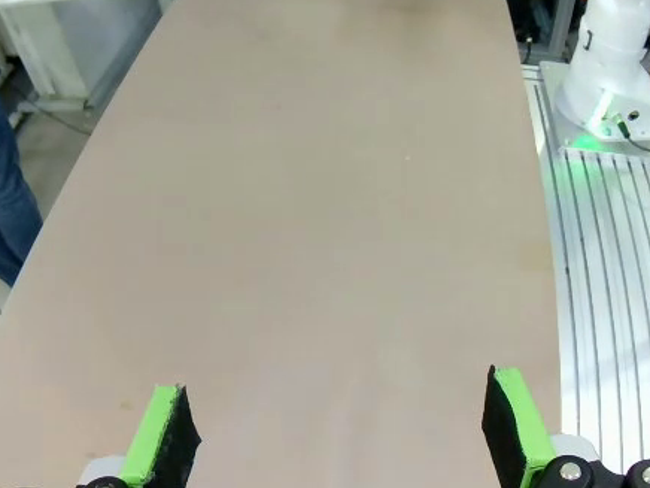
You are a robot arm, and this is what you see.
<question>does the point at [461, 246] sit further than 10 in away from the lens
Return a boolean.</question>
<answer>True</answer>
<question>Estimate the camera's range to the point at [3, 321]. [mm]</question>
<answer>Close to 537 mm.</answer>
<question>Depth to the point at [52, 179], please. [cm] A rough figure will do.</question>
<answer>I'd estimate 192 cm.</answer>
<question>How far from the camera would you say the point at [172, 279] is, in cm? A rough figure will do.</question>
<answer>It's 56 cm away.</answer>
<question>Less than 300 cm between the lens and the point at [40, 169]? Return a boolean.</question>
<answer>True</answer>
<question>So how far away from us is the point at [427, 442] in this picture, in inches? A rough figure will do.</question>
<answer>Estimated at 18 in.</answer>
